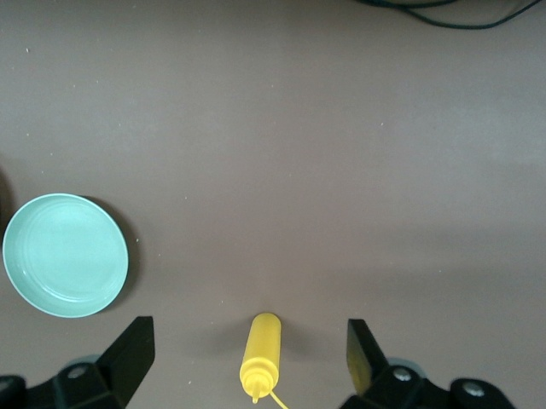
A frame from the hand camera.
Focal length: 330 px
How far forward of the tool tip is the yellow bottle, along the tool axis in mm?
Around 203 millimetres.
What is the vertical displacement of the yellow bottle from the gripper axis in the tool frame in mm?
Down: 162 millimetres.
